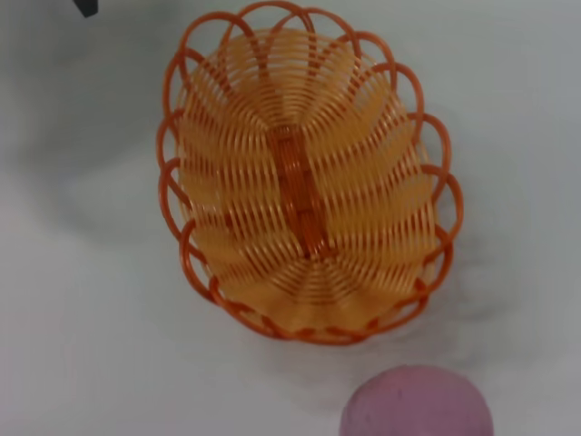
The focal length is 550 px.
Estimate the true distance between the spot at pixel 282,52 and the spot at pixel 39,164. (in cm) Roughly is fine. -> Approx. 13 cm.
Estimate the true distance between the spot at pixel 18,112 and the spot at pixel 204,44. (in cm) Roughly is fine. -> Approx. 10 cm.
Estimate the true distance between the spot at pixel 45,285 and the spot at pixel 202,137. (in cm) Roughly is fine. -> Approx. 10 cm.
